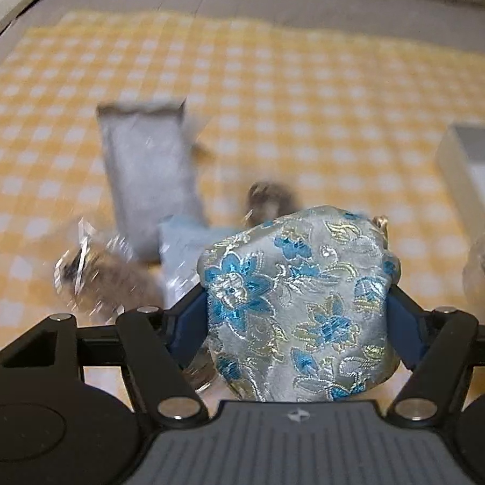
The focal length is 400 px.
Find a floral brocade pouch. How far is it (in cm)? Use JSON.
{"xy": [298, 299], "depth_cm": 13.2}
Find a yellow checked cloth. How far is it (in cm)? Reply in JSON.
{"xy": [352, 106], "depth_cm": 46.9}
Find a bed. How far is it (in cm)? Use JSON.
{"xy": [352, 4], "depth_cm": 71.1}
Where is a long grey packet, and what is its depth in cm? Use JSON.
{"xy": [148, 171], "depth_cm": 29.3}
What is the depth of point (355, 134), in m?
0.434
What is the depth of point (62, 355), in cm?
7.1
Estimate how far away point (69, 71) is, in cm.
41.9
